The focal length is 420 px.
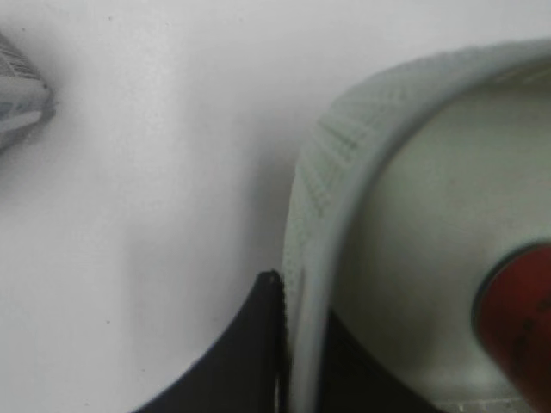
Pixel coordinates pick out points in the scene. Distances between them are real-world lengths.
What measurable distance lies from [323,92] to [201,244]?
8.4 cm

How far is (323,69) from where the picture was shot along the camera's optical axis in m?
0.177

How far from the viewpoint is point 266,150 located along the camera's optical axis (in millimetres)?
180

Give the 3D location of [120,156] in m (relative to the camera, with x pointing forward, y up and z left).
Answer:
(0.174, 0.016, 0.065)

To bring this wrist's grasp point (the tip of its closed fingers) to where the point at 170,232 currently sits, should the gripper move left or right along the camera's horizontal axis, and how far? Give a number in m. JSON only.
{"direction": "left", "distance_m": 0.049}

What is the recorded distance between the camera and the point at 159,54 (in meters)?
0.168

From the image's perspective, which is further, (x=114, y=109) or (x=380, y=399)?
(x=114, y=109)

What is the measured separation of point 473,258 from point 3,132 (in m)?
0.185

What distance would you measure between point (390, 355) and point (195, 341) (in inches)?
3.35

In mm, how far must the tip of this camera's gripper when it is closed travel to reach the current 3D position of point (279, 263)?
70

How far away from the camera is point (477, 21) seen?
0.181 m

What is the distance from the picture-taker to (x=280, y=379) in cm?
9.9

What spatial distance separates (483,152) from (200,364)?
137 millimetres

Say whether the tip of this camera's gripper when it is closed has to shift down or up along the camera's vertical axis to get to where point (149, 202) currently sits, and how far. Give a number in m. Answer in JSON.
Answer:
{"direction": "up", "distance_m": 0.029}

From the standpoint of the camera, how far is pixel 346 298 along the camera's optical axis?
0.542 feet

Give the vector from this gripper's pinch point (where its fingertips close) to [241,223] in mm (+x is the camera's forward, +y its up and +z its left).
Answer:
(65, 20, 18)

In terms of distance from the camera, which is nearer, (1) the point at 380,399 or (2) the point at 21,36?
(1) the point at 380,399

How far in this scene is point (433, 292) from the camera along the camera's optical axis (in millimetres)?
173

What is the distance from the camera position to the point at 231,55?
0.171m

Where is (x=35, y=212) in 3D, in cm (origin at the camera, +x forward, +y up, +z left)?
(17.4, -0.8, 9.9)

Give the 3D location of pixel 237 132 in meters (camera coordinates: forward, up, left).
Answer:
(0.178, 0.026, 0.017)

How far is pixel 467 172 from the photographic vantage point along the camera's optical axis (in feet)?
0.542

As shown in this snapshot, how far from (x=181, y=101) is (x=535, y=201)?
150 mm

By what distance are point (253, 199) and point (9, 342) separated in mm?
121
